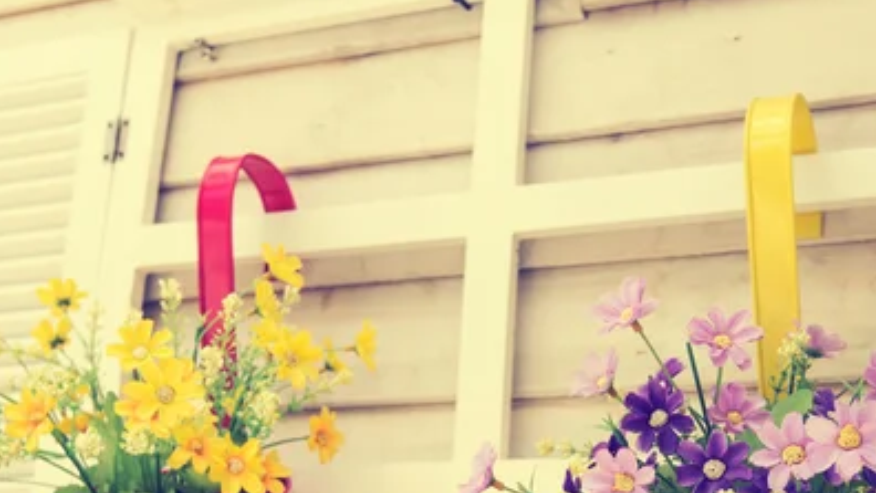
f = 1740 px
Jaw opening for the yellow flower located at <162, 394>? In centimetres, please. Best guess: 3.4 cm.
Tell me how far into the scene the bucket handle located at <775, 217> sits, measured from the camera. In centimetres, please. It's 66.9 cm away.
